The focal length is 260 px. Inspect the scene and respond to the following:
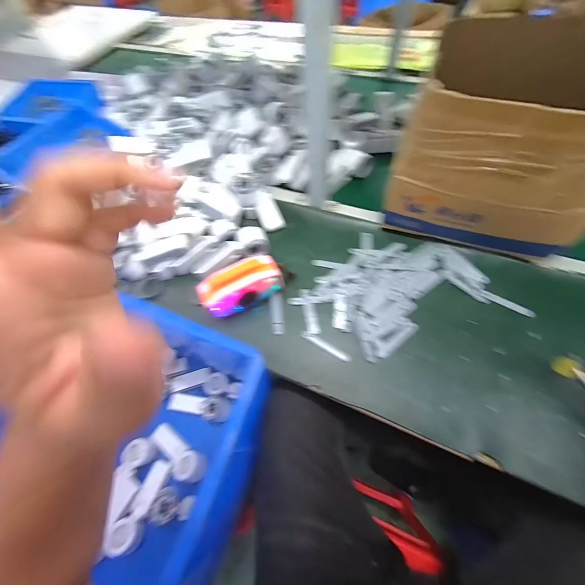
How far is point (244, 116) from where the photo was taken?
0.698m

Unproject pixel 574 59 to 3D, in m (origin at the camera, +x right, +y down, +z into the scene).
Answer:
(0.540, -0.446, 0.505)

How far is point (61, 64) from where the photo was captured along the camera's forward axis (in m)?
1.214

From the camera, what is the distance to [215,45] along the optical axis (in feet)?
3.669

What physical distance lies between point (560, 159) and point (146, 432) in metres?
0.938

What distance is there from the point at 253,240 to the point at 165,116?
0.501 meters

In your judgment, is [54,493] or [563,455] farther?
[563,455]

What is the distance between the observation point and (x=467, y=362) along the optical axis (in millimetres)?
474

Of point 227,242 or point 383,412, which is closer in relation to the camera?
point 383,412

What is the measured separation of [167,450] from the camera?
634 millimetres

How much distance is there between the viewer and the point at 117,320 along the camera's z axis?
15.1cm

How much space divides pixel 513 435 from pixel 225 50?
1.580 meters

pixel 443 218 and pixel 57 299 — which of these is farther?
pixel 443 218

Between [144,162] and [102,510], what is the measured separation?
682mm

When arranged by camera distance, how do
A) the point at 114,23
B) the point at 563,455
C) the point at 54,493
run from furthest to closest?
the point at 114,23 → the point at 563,455 → the point at 54,493

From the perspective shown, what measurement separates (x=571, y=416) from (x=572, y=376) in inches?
2.78

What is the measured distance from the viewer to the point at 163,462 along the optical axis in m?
0.634

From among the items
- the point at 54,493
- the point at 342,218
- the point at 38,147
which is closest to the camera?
the point at 54,493

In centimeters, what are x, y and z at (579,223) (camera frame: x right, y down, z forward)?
(49.4, -11.9, 45.4)

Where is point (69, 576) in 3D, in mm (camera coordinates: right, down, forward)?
(-169, 216, 200)

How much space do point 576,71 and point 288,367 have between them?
0.787 metres

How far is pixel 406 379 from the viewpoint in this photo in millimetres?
473

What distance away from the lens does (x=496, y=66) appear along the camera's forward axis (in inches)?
25.07
